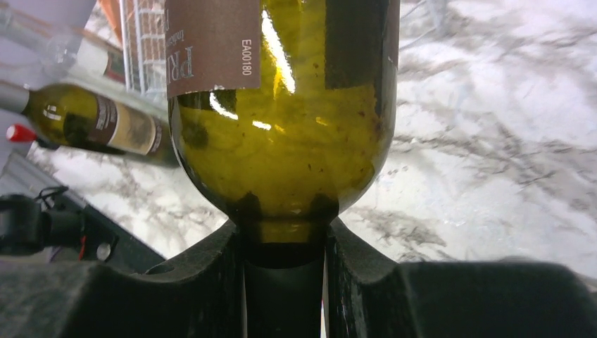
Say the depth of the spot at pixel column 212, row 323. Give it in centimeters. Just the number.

7.5

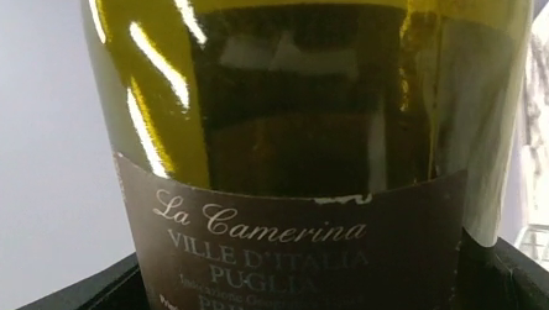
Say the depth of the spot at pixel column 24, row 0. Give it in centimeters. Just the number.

77.4

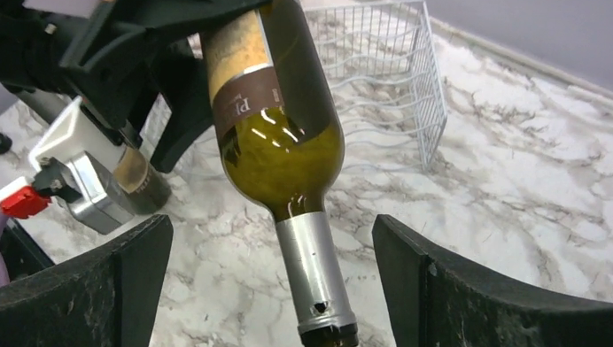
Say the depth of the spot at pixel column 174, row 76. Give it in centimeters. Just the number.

28.5

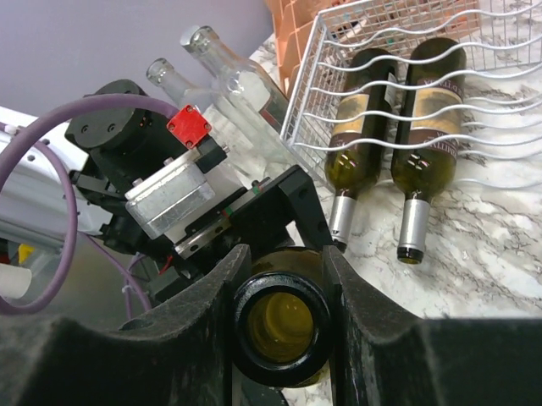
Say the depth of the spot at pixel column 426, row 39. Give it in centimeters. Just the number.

49.8

